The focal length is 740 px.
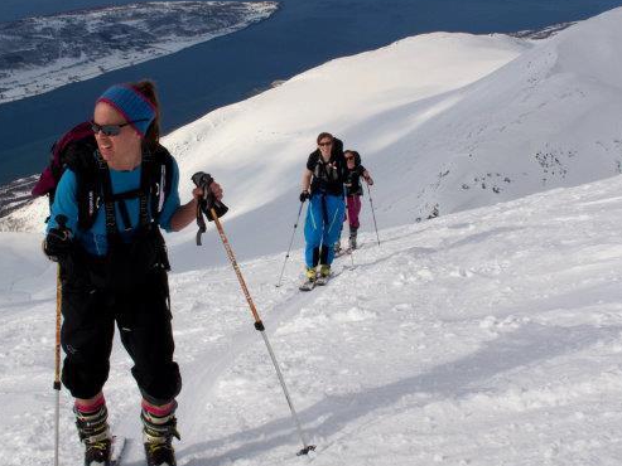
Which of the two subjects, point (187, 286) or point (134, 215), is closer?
point (134, 215)

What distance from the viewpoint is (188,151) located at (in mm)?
56450

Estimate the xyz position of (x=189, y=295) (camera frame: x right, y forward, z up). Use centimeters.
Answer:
(-193, 1157, -99)

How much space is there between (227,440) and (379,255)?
7.76 meters

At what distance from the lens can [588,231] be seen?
11.0m

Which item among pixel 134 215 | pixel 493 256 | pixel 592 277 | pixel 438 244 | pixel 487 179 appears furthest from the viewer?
pixel 487 179

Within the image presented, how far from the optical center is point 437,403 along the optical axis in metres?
5.82

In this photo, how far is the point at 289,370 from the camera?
7094 millimetres

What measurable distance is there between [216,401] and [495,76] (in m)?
46.9

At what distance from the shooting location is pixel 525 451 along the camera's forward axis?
15.8 feet

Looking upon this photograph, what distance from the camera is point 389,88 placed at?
61.9 metres

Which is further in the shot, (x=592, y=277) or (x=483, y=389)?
(x=592, y=277)

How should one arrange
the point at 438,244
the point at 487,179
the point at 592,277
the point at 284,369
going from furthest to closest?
1. the point at 487,179
2. the point at 438,244
3. the point at 592,277
4. the point at 284,369

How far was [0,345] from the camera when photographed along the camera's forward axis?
9129mm

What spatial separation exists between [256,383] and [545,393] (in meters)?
2.52

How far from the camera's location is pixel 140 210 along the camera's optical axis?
4.79 metres

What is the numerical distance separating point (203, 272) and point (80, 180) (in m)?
10.6

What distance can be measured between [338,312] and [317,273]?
314cm

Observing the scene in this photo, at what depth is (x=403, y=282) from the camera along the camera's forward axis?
9.83 m

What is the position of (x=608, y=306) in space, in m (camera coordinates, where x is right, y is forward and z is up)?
(2.79, 7.32, -0.70)

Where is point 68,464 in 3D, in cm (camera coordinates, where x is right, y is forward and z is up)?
(-186, 553, -178)

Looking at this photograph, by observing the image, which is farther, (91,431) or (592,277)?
(592,277)

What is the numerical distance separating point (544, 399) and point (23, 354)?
18.8 feet
